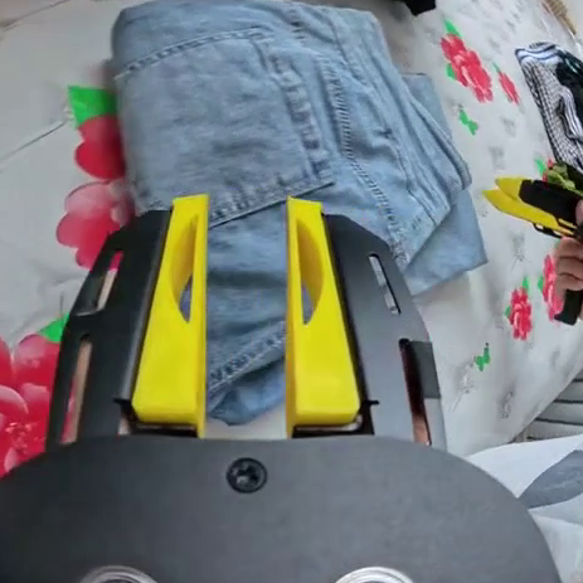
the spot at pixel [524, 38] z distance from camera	82 centimeters
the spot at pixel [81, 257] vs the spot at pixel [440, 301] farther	the spot at pixel [440, 301]
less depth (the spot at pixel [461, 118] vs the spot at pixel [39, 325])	the spot at pixel [39, 325]
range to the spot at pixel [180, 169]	23 centimeters
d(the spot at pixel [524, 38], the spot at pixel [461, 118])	75 centimeters
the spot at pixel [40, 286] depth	23 centimeters
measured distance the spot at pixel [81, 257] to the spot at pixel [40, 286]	4 centimeters
